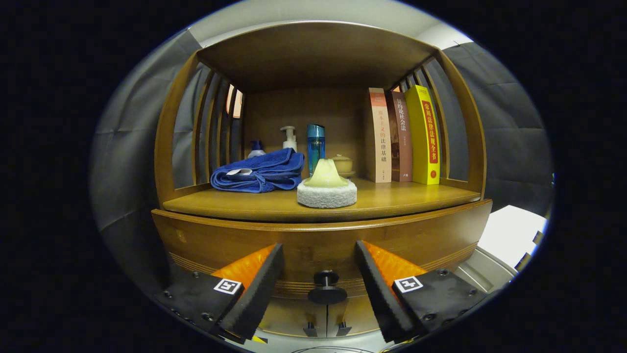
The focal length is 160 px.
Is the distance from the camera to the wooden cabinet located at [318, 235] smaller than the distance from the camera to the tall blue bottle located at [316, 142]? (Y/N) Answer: Y
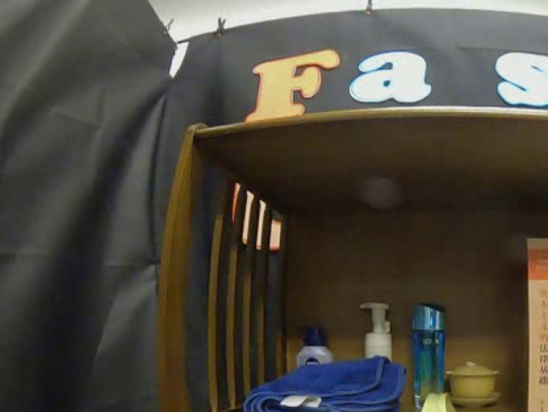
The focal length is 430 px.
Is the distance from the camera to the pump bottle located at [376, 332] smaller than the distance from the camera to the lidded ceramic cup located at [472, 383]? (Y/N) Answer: N
